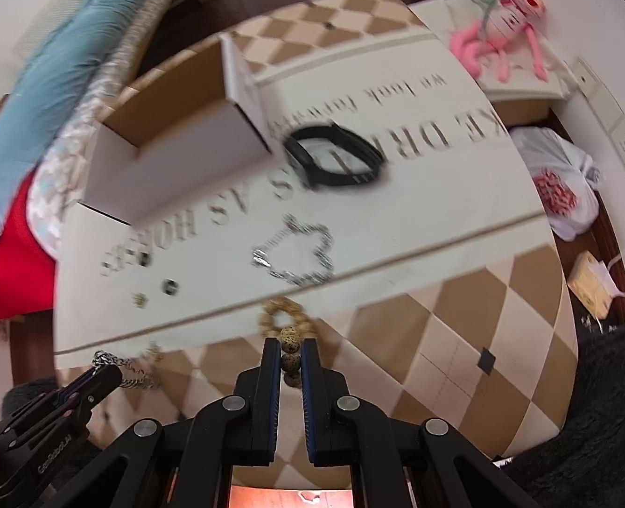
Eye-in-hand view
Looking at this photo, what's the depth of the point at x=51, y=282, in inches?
17.8
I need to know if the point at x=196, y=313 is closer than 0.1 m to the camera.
No.
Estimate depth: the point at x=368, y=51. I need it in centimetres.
25.3
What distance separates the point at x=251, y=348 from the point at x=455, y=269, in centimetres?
15.7
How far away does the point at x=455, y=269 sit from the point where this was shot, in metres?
0.181
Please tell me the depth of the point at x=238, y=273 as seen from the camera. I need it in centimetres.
22.1
